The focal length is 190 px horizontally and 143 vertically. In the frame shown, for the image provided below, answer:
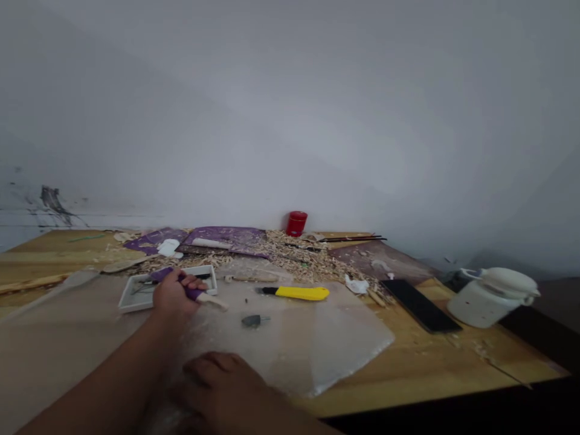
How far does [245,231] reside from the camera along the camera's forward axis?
0.72m

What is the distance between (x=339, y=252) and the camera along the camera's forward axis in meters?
0.68

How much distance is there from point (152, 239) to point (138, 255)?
80 mm

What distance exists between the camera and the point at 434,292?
21.13 inches

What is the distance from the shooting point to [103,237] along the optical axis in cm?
58.4

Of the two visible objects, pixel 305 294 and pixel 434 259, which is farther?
pixel 434 259

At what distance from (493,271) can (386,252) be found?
12.65 inches

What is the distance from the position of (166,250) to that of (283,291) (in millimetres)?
368

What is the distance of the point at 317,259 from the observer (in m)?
0.61

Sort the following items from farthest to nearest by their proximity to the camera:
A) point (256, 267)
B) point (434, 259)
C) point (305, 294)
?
point (434, 259), point (256, 267), point (305, 294)

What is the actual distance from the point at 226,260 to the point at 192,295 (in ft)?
0.69

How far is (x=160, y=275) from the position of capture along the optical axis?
1.109 ft

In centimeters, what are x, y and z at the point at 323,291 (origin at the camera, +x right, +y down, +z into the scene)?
(7.7, 23.3, 46.2)

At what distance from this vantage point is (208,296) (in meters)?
0.32

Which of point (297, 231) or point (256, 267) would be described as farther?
point (297, 231)

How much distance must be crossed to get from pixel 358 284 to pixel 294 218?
350 mm

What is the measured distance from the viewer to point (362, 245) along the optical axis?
759mm

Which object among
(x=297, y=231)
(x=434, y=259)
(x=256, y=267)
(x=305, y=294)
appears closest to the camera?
(x=305, y=294)

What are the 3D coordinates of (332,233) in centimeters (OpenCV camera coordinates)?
(17.9, 9.4, 83.6)

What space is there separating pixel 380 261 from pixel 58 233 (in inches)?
43.06

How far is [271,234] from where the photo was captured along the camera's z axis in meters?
0.73

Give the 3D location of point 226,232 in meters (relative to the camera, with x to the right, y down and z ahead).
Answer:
(-0.239, 0.075, 0.685)
